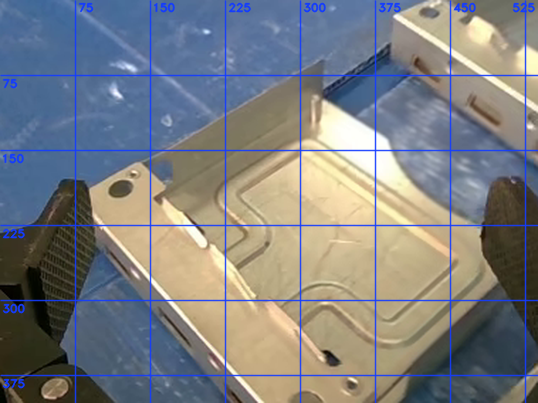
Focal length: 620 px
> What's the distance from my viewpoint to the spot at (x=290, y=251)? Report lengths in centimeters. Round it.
21cm
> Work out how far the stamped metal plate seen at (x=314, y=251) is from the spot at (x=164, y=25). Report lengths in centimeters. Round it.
16cm
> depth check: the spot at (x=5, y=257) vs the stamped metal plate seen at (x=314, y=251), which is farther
the stamped metal plate seen at (x=314, y=251)
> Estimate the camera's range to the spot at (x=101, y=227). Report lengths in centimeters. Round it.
20cm
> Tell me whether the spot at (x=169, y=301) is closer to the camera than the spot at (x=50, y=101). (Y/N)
Y
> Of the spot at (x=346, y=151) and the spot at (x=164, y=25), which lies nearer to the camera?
the spot at (x=346, y=151)
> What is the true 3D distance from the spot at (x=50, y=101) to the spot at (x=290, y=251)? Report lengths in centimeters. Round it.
14cm
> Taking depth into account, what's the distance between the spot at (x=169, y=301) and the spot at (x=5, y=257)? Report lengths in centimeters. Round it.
6cm
